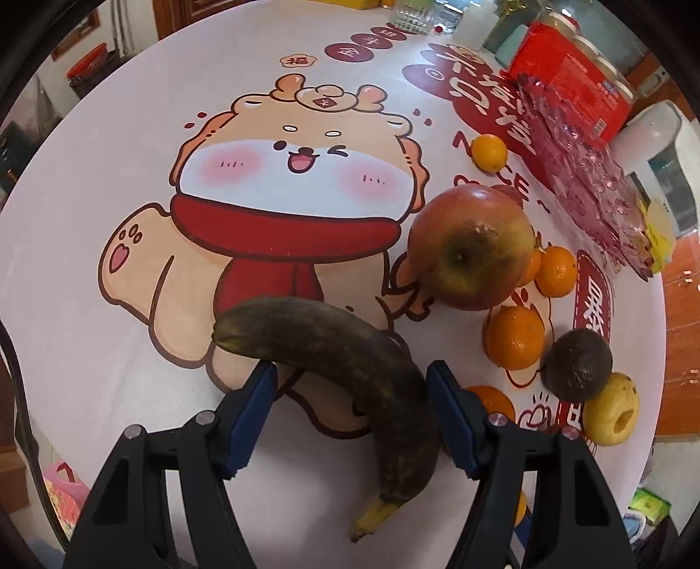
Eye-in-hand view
depth order the spot at pixel x=511, y=202 vs the spot at pixel x=351, y=449 - farther: the spot at pixel x=351, y=449
the spot at pixel x=333, y=76 ↔ the spot at pixel x=320, y=379 distance: 259 millimetres
sensor-to-spot at pixel x=459, y=181 distance: 185 millimetres
the spot at pixel x=333, y=76 depth estimate: 192 millimetres
